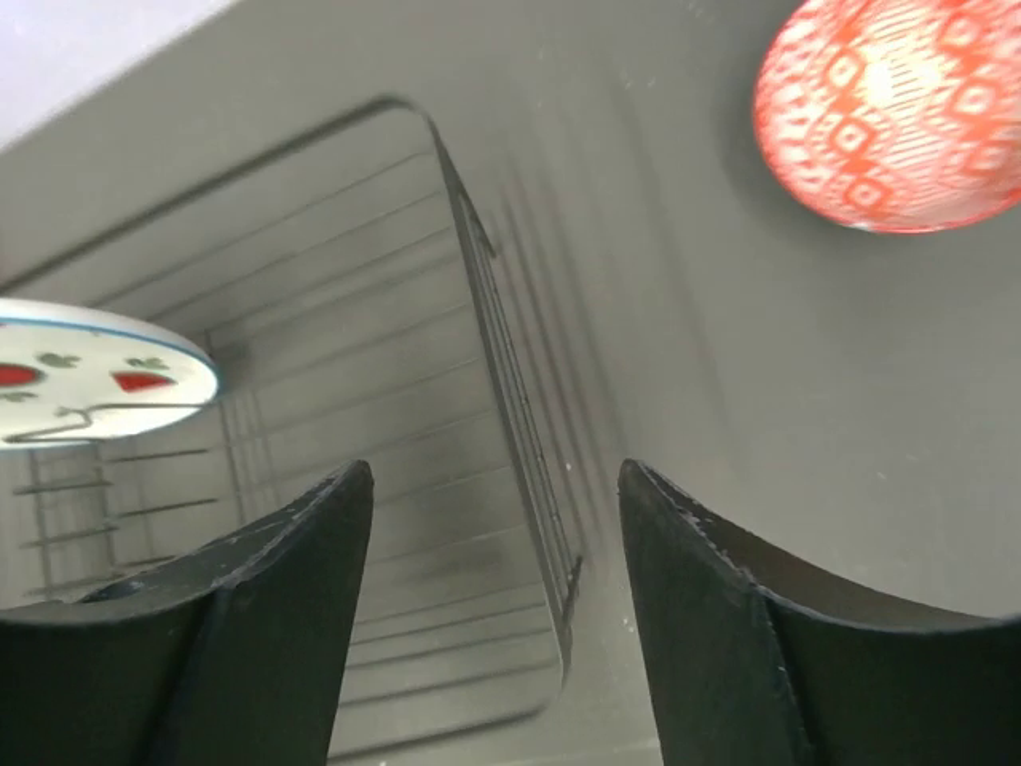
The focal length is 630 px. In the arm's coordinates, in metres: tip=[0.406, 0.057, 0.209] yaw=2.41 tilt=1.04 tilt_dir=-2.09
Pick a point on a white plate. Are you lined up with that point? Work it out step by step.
White plate: pixel (86, 374)
Going straight down, the gripper lands at: (620, 473)
Offset right in the image ≈ -0.261 m
Offset up in the image ≈ 0.050 m
Image right, in the arm's axes = (cos(yaw), sin(yaw)) = (cos(2.41), sin(2.41)) = (-0.744, 0.668)
Image up, in the arm's axes = (-sin(yaw), cos(yaw)) = (-0.668, -0.744)
Move = offset right × image right + offset up × image up = -0.261 × (-0.744, 0.668) + 0.050 × (-0.668, -0.744) = (0.161, -0.212) m
Goal = tip + move = (0.406, 0.057) + (0.161, -0.212) = (0.567, -0.155) m
Length of the move = √(0.161² + (-0.212)²) = 0.266 m
Lined up (within 0.02 m)? 0.266 ≥ 0.02, so no
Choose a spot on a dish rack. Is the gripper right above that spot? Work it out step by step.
Dish rack: pixel (327, 270)
Going straight down, the gripper lands at: (620, 473)
Offset right in the image ≈ -0.178 m
Offset up in the image ≈ 0.125 m
Image right, in the arm's axes = (cos(yaw), sin(yaw)) = (cos(2.41), sin(2.41)) = (-0.744, 0.668)
Image up, in the arm's axes = (-sin(yaw), cos(yaw)) = (-0.668, -0.744)
Move = offset right × image right + offset up × image up = -0.178 × (-0.744, 0.668) + 0.125 × (-0.668, -0.744) = (0.049, -0.212) m
Goal = tip + move = (0.406, 0.057) + (0.049, -0.212) = (0.455, -0.155) m
Length of the move = √(0.049² + (-0.212)²) = 0.218 m
Lined up (within 0.02 m)? 0.218 ≥ 0.02, so no
